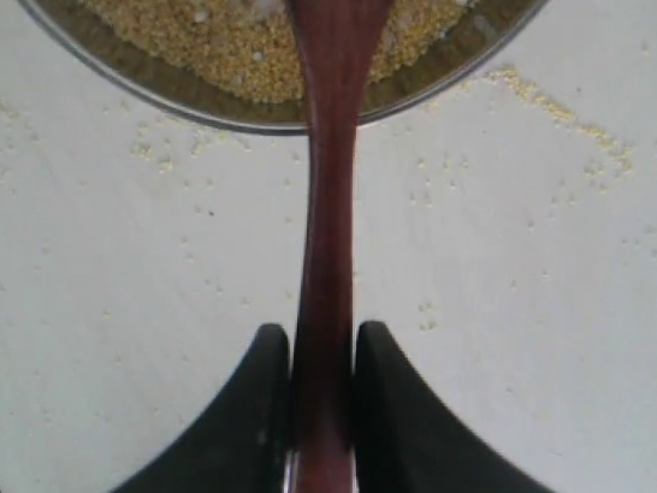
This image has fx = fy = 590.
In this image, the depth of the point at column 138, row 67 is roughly 13.9 cm.
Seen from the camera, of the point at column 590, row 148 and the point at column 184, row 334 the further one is the point at column 184, row 334.
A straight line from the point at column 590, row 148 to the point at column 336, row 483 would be 15.8 cm long.
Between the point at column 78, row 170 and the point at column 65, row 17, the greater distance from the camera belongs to the point at column 78, row 170.
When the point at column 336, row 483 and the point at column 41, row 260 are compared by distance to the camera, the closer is the point at column 336, row 483.
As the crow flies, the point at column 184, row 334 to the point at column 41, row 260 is 6.2 cm.
